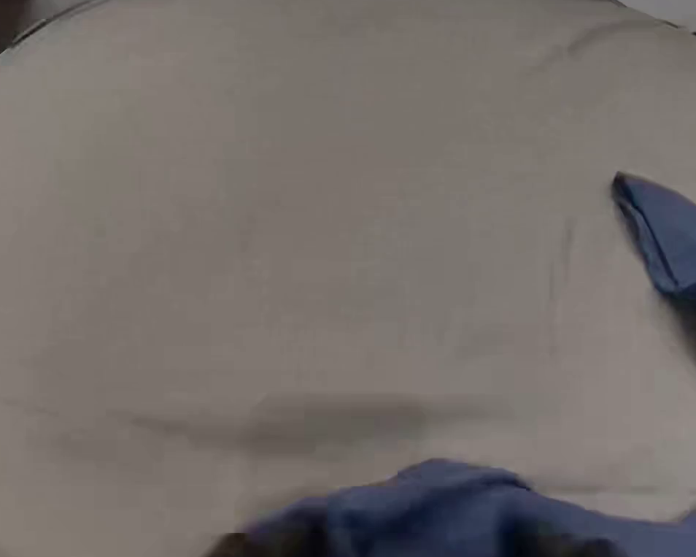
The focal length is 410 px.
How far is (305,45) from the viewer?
31.6 cm

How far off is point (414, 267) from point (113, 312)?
0.11 meters

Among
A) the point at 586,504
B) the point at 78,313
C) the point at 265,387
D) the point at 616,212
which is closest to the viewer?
the point at 586,504

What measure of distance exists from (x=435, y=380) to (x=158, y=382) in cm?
8.8

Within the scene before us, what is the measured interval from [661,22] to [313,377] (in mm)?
1109

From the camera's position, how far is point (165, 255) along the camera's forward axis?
0.16 m

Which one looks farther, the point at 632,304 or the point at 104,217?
the point at 104,217

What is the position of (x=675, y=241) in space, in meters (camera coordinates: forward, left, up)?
(0.153, -0.150, 0.023)

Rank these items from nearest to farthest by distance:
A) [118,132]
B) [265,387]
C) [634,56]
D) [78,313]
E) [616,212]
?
[265,387] → [78,313] → [616,212] → [118,132] → [634,56]

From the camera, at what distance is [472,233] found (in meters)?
0.16

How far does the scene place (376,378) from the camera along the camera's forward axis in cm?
12.1

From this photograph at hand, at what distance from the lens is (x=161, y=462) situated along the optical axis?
106mm

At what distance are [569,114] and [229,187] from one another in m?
0.22

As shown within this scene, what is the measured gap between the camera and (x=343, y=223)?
0.548 feet

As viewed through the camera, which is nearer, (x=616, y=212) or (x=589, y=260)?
(x=589, y=260)

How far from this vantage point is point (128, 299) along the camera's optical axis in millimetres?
147

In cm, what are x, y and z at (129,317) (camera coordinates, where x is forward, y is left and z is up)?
(14.1, 8.1, -1.2)

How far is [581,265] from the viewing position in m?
0.15

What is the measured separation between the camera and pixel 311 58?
29.4 centimetres

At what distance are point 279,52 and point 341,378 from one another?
0.29 m

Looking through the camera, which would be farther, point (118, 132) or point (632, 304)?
point (118, 132)

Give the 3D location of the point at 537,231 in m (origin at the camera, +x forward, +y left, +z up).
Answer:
(0.163, -0.079, 0.022)

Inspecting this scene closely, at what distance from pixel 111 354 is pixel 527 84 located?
30.6cm
